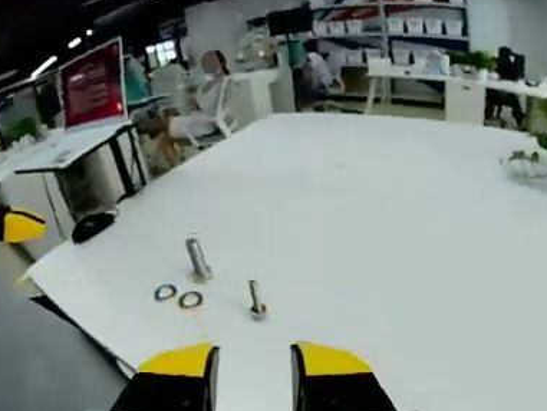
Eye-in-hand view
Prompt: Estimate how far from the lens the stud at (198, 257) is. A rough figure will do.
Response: 419 millimeters.

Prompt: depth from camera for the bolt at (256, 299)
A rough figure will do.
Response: 353 millimeters.

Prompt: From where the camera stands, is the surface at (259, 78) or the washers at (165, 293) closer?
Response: The washers at (165, 293).

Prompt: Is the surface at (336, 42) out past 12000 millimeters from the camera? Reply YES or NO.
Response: NO.

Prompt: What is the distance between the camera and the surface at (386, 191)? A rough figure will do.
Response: 608 millimeters.

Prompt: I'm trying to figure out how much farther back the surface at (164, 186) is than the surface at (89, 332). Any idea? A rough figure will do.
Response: 431 millimeters.

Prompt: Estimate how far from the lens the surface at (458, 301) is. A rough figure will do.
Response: 333 millimeters.

